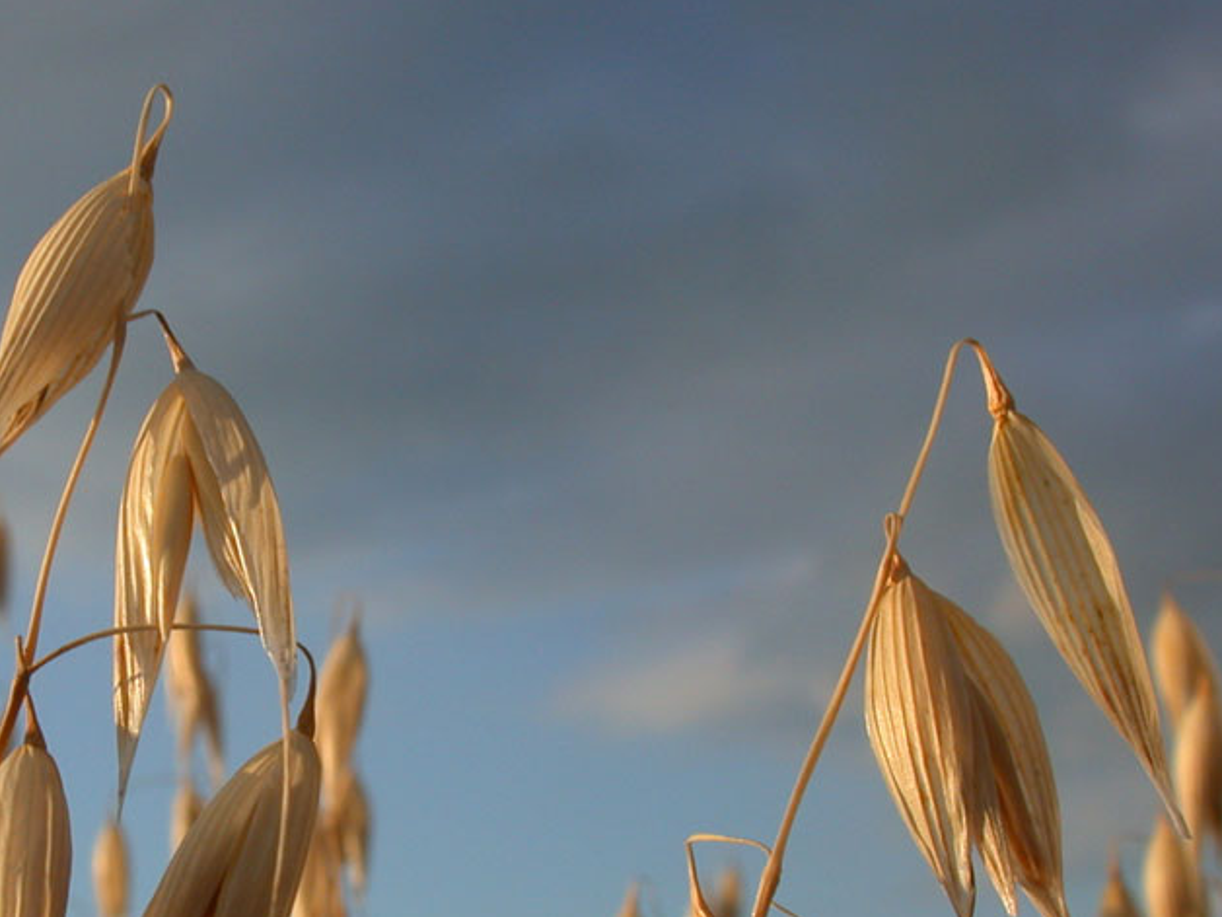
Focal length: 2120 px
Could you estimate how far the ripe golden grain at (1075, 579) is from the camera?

4.2 inches, roughly.

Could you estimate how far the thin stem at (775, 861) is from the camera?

3.9 inches, roughly.

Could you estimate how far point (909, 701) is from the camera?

4.2 inches, roughly.

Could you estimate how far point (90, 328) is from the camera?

4.3 inches, roughly.

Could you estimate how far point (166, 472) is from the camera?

4.3 inches, roughly.

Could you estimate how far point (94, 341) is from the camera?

4.3 inches, roughly.

